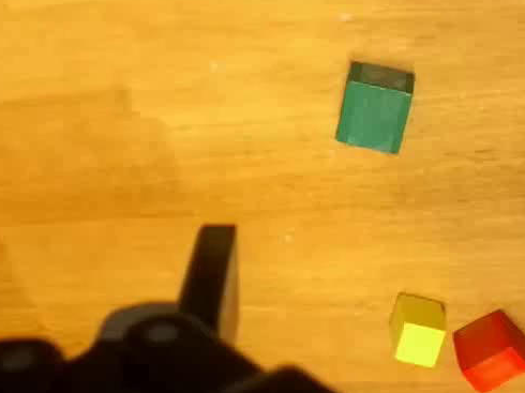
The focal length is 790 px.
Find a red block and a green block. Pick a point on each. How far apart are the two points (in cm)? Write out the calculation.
Red block: at (490, 341), depth: about 51.9 cm
Green block: at (376, 105), depth: about 43.4 cm
Gap in the image plane: about 16.8 cm
Depth gap = 51.9 - 43.4 = 8.5 cm
Total distance = sqrt(gap in the image plane^2 + depth gap^2) = sqrt(16.8^2 + 8.5^2) = 18.8 cm
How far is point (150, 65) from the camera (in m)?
0.47
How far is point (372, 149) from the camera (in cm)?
48.2
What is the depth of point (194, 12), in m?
0.45
